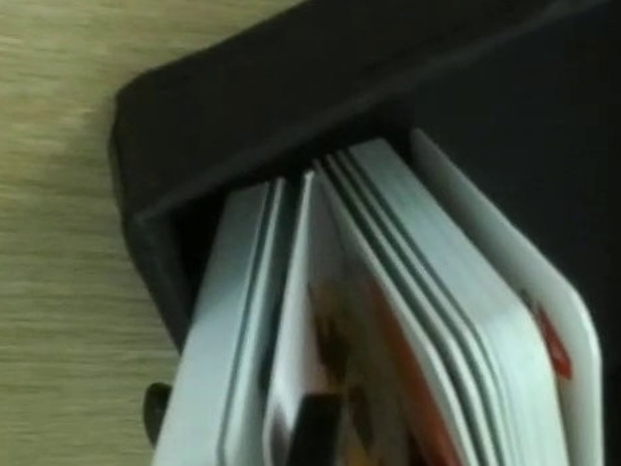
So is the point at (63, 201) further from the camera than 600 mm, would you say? No.
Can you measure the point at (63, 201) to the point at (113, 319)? 33 mm.
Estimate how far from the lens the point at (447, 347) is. 151 mm.
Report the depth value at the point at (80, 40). 222 mm.
